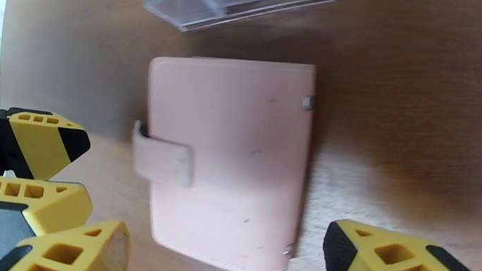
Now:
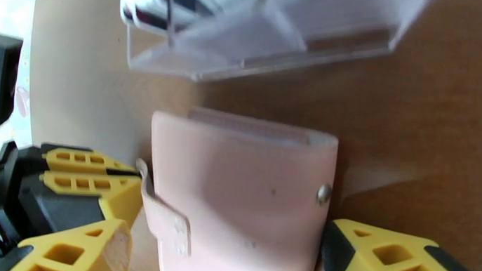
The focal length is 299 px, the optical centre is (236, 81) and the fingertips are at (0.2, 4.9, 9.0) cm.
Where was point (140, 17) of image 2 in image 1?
out of view
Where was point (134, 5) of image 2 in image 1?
out of view
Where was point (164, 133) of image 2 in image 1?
[166, 71]
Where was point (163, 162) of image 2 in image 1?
[164, 100]
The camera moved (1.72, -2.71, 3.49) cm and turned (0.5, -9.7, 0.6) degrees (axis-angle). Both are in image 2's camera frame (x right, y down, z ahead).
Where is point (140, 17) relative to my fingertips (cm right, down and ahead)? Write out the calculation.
Match in image 1: out of view, so can't triangulate
Depth ≈ 7.7 cm
Right of the camera ≈ -2.6 cm
Down from the camera ≈ -1.8 cm
From the fingertips = (right, down, depth) − fingertips = (-2.6, -1.8, 7.7) − (0.2, 4.9, 9.0) = (-2.8, -6.7, -1.3) cm
Between the fingers? no
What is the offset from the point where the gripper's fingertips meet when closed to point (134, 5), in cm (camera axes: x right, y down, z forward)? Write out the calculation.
Match in image 1: out of view, so can't triangulate
Depth ≈ 7.5 cm
Right of the camera ≈ -2.8 cm
Down from the camera ≈ -2.1 cm
From the fingertips = (right, down, depth) − fingertips = (-2.8, -2.1, 7.5) − (0.2, 4.9, 9.0) = (-3.0, -7.0, -1.5) cm
Between the fingers? no
